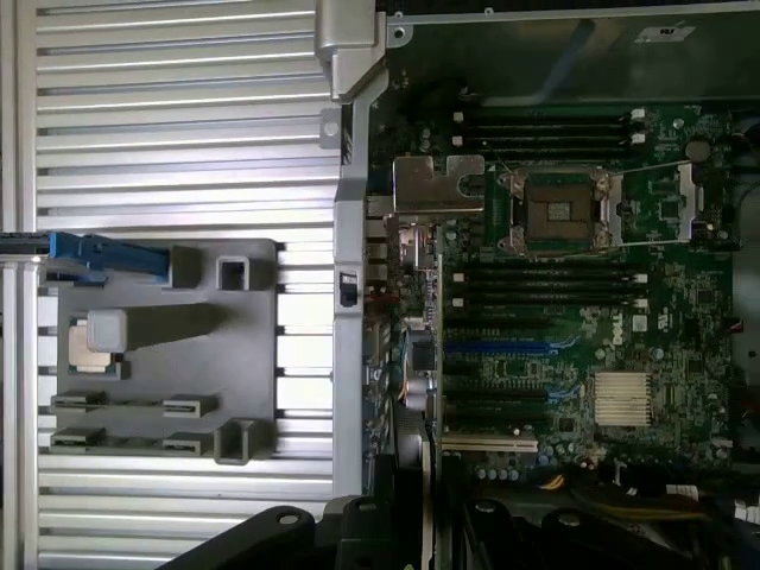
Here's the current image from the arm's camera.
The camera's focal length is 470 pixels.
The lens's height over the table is 43 centimetres.
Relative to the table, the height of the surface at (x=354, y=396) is 17 centimetres.
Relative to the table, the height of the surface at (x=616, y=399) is 3 centimetres.
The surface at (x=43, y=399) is 0 centimetres above the table.
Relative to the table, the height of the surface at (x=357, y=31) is 17 centimetres.
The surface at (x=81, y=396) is 3 centimetres above the table.
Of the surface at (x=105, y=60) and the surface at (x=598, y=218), the surface at (x=105, y=60) is lower.
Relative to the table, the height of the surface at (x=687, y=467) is 2 centimetres.
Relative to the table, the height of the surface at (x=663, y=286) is 2 centimetres.
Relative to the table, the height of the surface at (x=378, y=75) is 16 centimetres.
